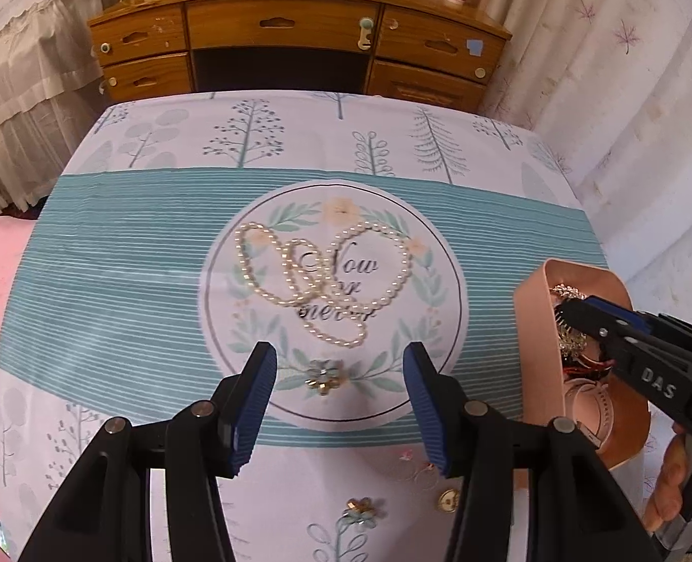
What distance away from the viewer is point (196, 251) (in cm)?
22.9

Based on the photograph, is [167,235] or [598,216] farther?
[598,216]

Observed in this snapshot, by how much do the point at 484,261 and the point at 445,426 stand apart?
218mm

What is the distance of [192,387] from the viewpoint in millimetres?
184

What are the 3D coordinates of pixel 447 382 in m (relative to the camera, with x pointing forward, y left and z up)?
(0.095, -0.033, -0.033)

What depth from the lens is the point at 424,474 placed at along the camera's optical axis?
17.8cm

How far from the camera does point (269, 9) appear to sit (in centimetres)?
52.9

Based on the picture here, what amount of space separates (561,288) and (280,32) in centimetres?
81.5

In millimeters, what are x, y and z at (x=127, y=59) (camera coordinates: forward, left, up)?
(570, 653, 648)

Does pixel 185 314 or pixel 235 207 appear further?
pixel 235 207

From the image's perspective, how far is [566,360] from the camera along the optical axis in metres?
0.211

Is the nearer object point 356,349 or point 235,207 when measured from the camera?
point 356,349

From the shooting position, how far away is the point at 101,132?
281 millimetres

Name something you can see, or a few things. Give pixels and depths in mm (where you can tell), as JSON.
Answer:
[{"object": "white curtain", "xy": [653, 98]}, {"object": "pearl necklace", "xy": [321, 283]}, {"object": "wooden desk", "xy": [294, 47], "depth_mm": 635}, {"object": "small flower brooch", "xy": [325, 381], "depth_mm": 200}, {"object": "gold stud", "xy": [446, 501], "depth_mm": 168}]

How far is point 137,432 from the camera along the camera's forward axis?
0.223ft

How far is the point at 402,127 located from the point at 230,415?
353mm

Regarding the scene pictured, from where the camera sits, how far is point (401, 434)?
18.9cm

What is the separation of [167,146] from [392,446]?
13.94 inches
